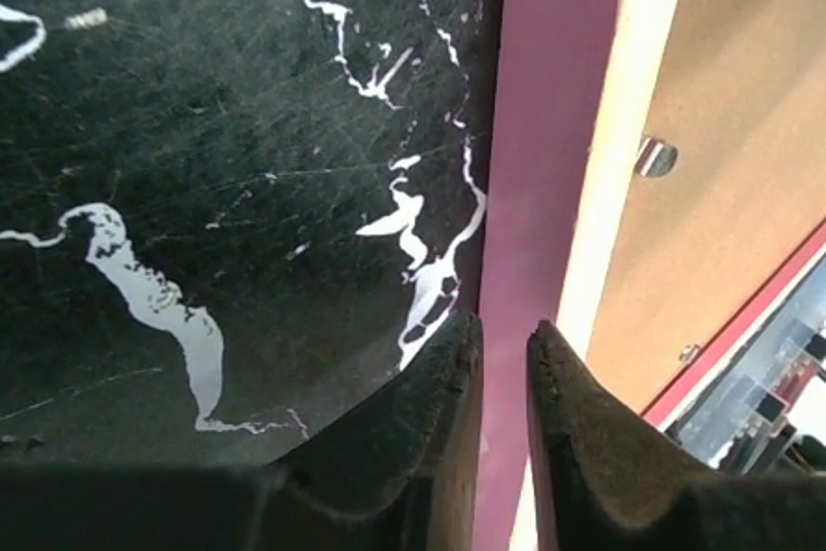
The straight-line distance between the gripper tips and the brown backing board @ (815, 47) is 15.3 centimeters.
